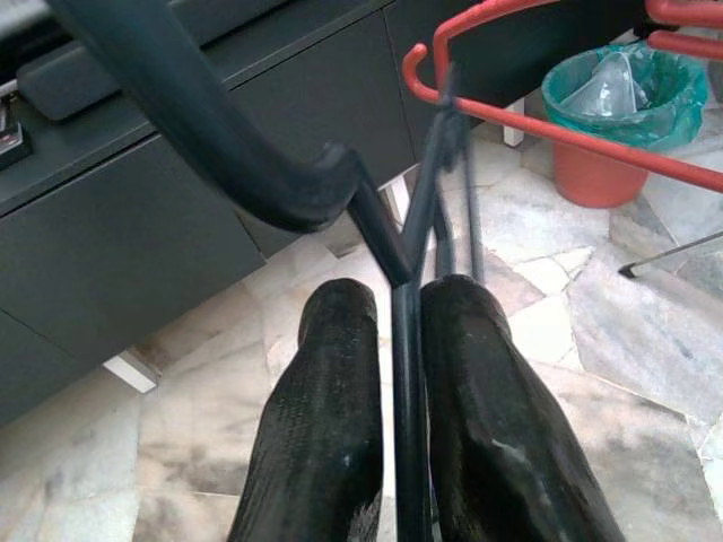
does pixel column 533, row 378 sit closer to the lens than pixel column 590, row 273 does yes
Range to pixel column 609, row 64? 90.1 centimeters, roughly.
Which is farther away in this picture, pixel column 571, row 344 or pixel column 11, row 342? That's pixel column 571, row 344.
Is it the case that pixel column 246, row 251 is closer to the camera than pixel column 64, row 207? no
